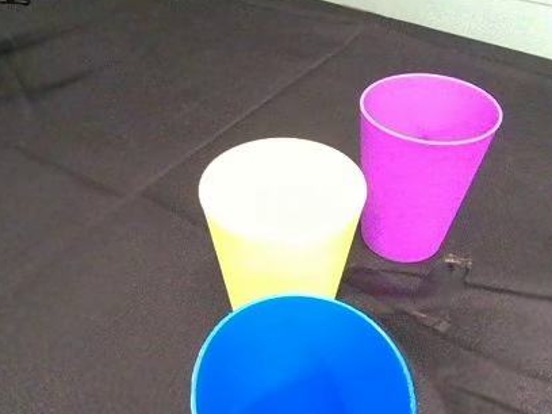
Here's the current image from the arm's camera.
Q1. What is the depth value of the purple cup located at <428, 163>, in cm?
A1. 23.6

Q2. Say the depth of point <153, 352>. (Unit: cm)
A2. 24.4

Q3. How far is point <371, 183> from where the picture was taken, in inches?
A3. 10.5

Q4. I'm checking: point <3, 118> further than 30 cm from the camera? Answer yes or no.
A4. Yes

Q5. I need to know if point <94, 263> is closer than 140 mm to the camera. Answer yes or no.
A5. No

